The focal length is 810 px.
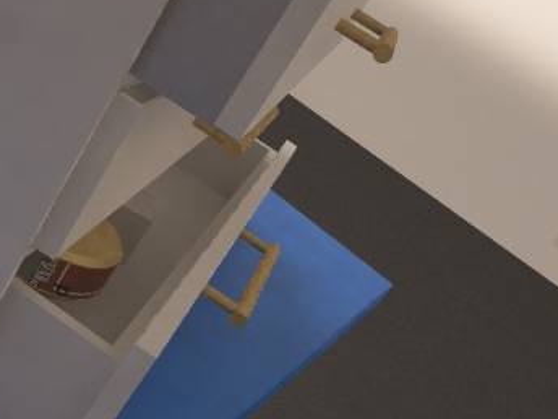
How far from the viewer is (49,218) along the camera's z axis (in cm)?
34.4

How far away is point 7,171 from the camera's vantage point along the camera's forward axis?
33.1 centimetres

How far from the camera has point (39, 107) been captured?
12.65 inches

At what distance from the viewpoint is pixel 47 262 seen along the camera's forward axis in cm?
47.3

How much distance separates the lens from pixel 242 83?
316mm

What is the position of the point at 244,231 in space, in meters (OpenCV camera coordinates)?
(-0.028, 0.017, 0.647)

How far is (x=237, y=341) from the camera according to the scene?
1.985ft

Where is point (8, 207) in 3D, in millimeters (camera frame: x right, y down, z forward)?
(-116, -1, 336)

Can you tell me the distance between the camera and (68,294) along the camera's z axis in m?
0.49

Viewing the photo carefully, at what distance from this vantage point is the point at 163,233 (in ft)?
2.18

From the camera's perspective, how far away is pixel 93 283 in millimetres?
497

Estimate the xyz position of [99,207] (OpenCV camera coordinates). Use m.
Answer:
(-0.084, -0.001, 0.375)
